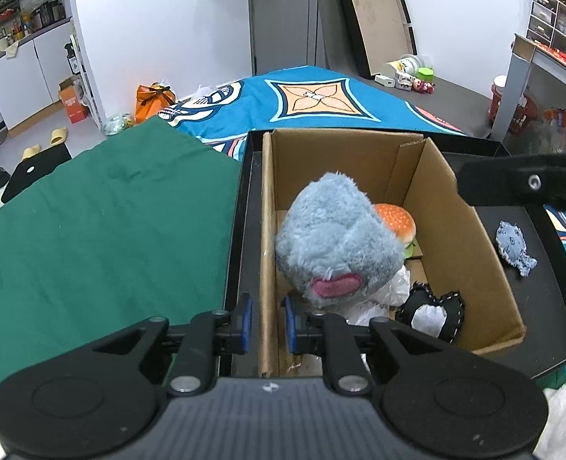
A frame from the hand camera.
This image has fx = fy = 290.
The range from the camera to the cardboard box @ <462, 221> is 7.5in.
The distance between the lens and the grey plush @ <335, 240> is 5.5in.
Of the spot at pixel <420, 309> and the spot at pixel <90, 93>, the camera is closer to the spot at pixel <420, 309>.
